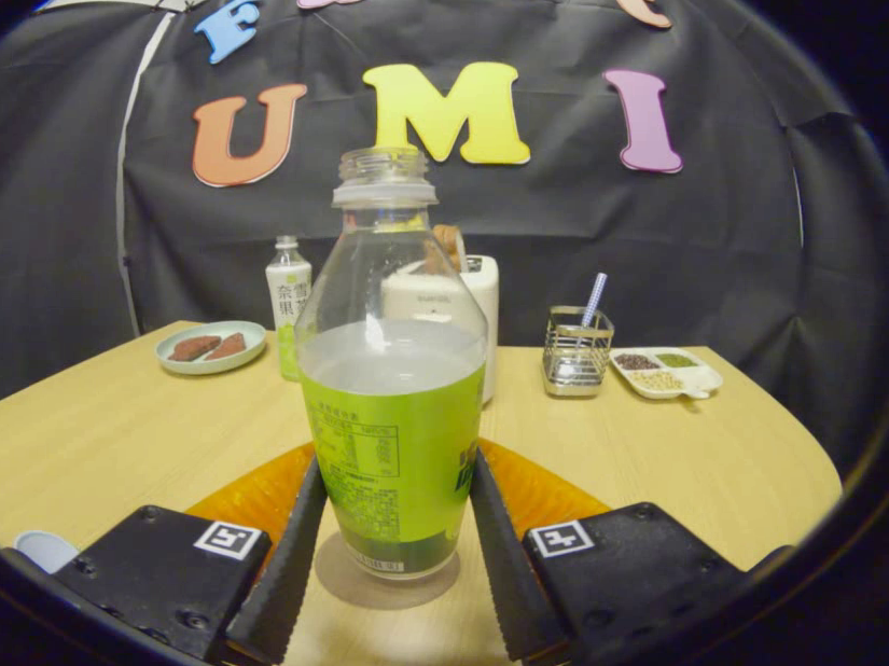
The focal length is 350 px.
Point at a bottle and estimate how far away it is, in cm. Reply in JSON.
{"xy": [388, 355], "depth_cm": 9.1}
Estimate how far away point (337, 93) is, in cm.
60.8
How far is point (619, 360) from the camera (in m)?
0.431
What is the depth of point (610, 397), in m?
0.371
